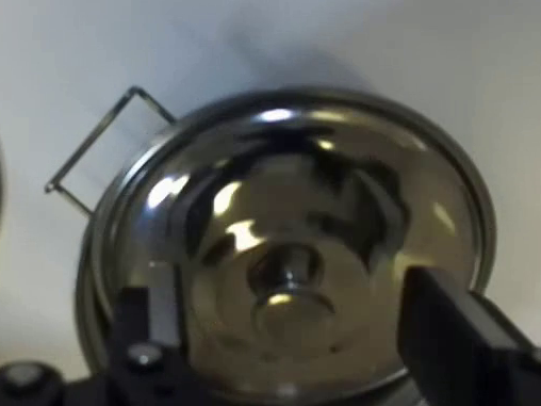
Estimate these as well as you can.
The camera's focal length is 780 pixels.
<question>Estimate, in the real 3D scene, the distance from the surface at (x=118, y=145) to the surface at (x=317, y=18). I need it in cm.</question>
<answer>6.3</answer>
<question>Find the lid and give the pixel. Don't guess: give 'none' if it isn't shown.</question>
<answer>(x=308, y=216)</answer>
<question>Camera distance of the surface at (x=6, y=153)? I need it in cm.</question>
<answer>20.8</answer>
